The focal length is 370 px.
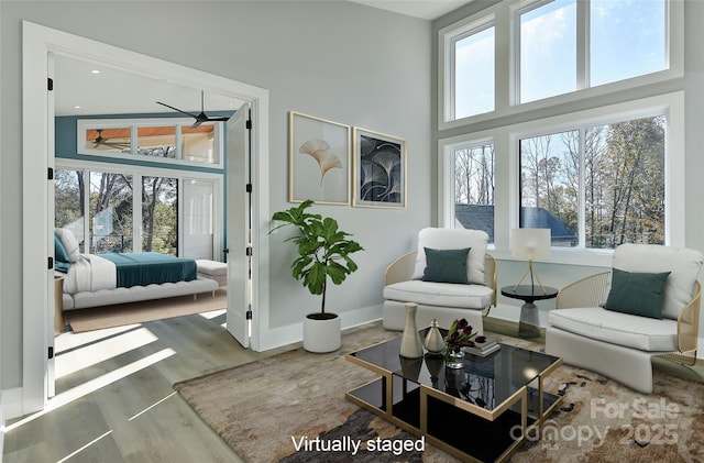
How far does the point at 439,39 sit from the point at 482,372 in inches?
179

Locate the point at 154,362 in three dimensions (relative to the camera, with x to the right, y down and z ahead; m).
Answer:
(-1.65, 1.09, 3.11)

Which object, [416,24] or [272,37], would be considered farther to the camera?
[416,24]

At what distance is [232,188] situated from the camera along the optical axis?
3.81 m

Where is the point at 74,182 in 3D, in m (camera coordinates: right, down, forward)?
(-5.21, -0.93, 6.98)

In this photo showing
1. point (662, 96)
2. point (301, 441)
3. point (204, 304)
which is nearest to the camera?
point (301, 441)

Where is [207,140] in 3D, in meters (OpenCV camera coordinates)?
(-3.29, -2.08, 8.47)

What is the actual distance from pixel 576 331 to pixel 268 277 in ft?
8.50

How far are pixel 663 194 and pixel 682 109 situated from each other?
2.45ft

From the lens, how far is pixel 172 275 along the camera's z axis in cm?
537

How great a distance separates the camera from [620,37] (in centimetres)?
366

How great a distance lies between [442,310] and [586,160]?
223 centimetres

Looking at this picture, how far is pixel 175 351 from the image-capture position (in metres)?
3.37

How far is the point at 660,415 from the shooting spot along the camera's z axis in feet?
7.29

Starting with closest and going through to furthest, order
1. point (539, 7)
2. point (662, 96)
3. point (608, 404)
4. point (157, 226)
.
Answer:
point (608, 404) → point (662, 96) → point (539, 7) → point (157, 226)

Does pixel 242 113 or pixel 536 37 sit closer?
pixel 242 113

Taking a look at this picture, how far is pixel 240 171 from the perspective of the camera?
3.60 metres

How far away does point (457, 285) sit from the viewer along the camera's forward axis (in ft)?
12.8

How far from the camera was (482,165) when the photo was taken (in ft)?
15.7

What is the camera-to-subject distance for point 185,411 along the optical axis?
2.30 metres

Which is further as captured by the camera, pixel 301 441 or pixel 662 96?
pixel 662 96

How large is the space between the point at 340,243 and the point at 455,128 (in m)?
2.53

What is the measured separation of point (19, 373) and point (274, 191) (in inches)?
85.4
